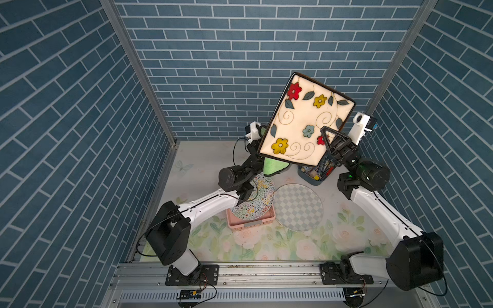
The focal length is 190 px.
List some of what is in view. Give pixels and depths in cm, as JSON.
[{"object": "round checkered plate", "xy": [298, 207], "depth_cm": 93.7}, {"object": "pink perforated plastic basket", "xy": [235, 223], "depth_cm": 87.0}]
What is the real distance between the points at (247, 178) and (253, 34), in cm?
63.8
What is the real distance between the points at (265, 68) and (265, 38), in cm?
12.7
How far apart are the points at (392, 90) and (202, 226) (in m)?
1.121
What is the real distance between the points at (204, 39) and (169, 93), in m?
0.351
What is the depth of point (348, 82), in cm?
97.0
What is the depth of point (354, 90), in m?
1.000
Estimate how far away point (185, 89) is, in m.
0.987
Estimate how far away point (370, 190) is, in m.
0.517
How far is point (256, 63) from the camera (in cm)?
88.6
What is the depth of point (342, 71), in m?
0.922
